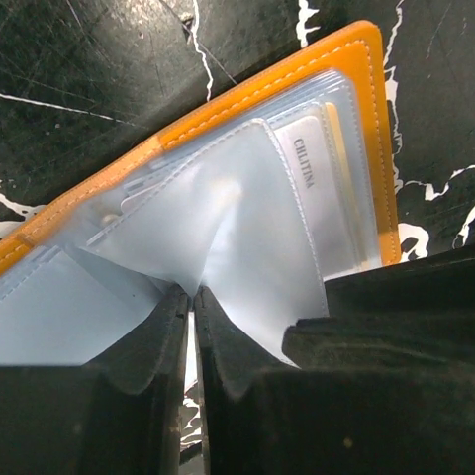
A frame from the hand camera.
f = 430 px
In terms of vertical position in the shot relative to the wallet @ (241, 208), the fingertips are further down.
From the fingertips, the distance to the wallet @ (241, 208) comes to 4.1 cm.
